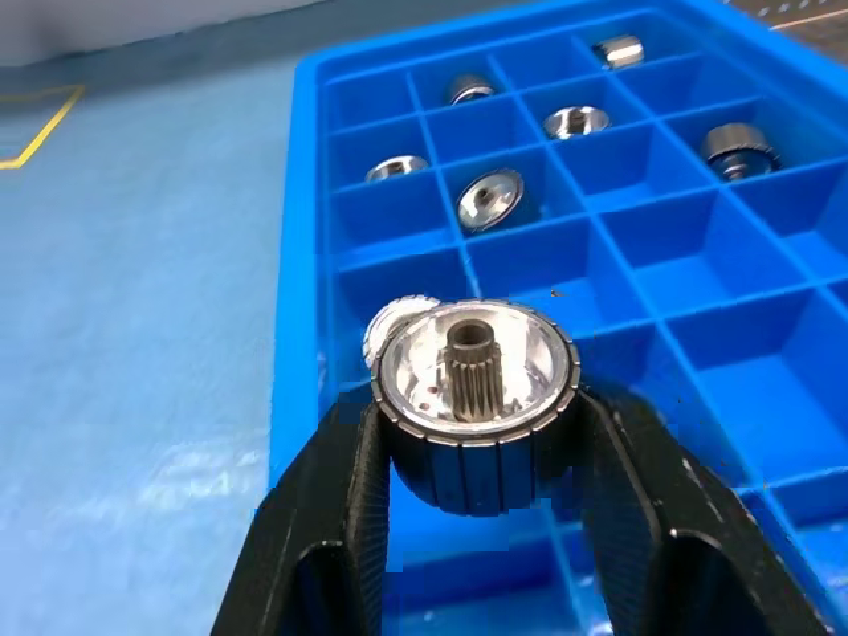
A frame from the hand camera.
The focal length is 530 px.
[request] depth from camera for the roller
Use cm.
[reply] roughly 8.8 centimetres
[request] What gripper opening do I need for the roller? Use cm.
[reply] roughly 3.3 centimetres
